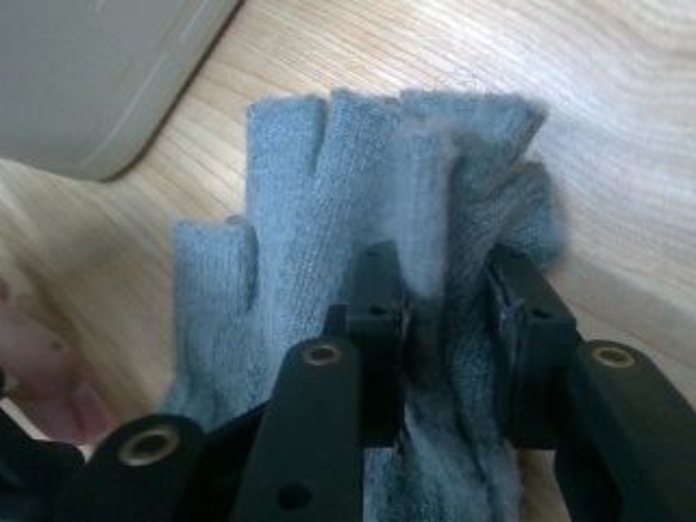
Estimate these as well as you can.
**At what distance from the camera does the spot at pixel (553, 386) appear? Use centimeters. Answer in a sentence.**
From the viewpoint of this photo, the spot at pixel (553, 386) is 7.2 cm away.

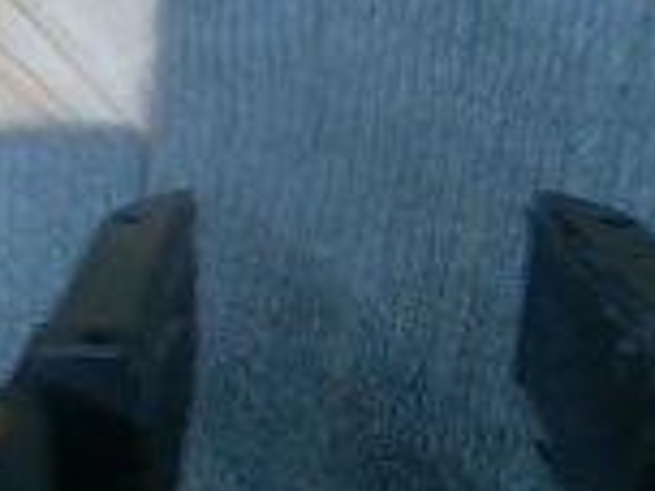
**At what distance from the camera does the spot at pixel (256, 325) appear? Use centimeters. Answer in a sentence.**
From the viewpoint of this photo, the spot at pixel (256, 325) is 10.1 cm away.

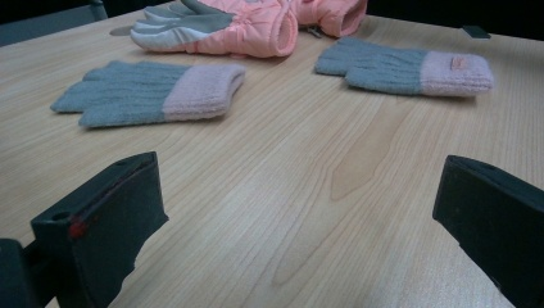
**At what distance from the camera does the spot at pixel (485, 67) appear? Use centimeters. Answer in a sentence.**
From the viewpoint of this photo, the spot at pixel (485, 67) is 23.7 cm away.

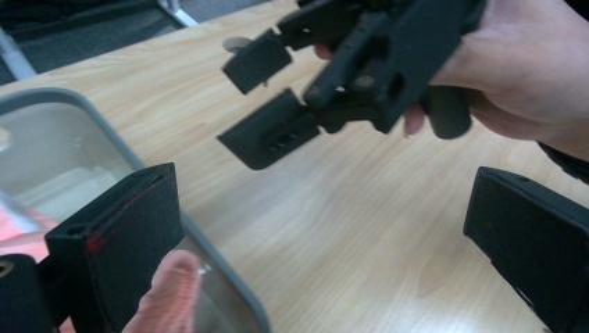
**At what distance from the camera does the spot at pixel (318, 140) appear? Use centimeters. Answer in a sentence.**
From the viewpoint of this photo, the spot at pixel (318, 140) is 35.7 cm away.

